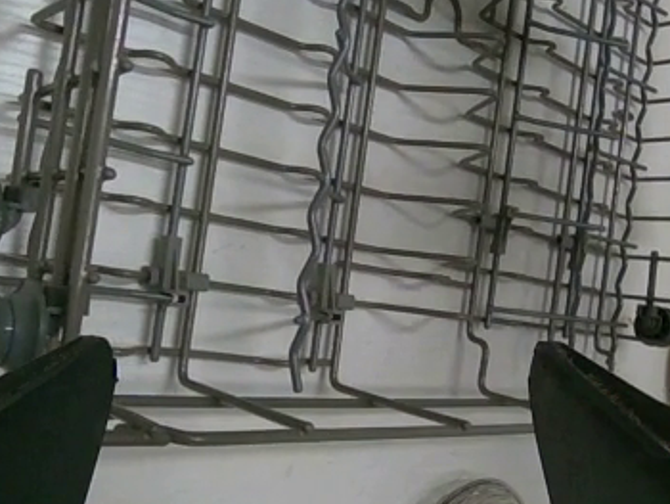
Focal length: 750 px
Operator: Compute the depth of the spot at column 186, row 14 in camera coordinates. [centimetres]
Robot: 30.9 centimetres
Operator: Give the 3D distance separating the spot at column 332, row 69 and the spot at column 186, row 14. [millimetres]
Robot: 85 millimetres
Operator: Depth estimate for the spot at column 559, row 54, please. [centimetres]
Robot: 48.8 centimetres
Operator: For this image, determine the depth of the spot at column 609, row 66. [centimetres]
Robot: 52.5 centimetres
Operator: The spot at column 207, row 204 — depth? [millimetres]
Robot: 327 millimetres
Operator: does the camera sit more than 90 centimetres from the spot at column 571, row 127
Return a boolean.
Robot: false
